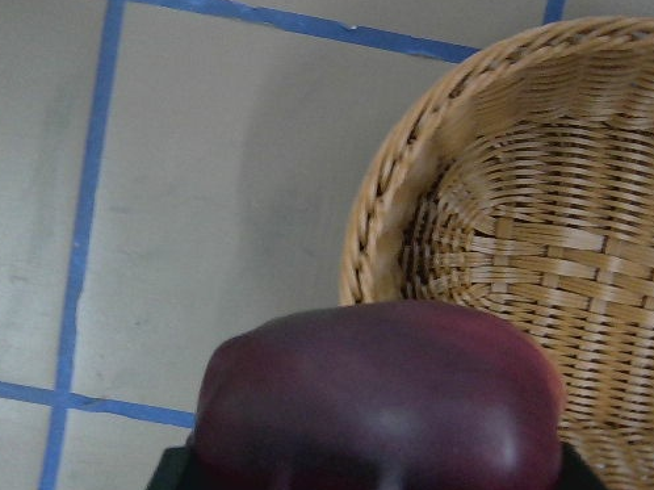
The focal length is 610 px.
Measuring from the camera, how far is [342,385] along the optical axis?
12.8 cm

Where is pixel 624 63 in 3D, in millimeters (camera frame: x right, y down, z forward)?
(143, -87, 295)

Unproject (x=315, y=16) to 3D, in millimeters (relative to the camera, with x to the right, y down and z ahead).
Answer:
(-6, -124, 331)

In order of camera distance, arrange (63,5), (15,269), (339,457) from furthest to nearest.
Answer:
1. (15,269)
2. (63,5)
3. (339,457)

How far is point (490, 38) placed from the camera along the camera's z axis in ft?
1.101

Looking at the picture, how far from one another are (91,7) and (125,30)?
0.85 inches

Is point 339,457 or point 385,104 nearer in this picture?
point 339,457

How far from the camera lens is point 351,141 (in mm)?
342

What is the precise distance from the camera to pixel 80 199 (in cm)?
34.3

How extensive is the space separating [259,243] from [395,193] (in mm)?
101

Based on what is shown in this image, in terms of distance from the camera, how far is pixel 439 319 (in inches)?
5.44

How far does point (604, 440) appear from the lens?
345 millimetres

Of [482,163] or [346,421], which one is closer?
[346,421]

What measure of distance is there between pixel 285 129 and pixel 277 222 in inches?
2.07

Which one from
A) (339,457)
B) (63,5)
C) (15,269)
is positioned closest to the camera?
(339,457)

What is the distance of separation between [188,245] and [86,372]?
0.324 feet

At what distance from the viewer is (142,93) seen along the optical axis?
0.335m

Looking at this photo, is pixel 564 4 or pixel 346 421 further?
pixel 564 4

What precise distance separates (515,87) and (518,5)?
2.68 inches

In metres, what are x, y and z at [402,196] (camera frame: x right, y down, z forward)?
(0.036, -0.023, 0.295)

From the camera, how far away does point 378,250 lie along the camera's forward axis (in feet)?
0.943

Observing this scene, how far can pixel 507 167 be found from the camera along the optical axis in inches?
13.35

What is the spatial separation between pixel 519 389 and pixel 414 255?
0.218 m
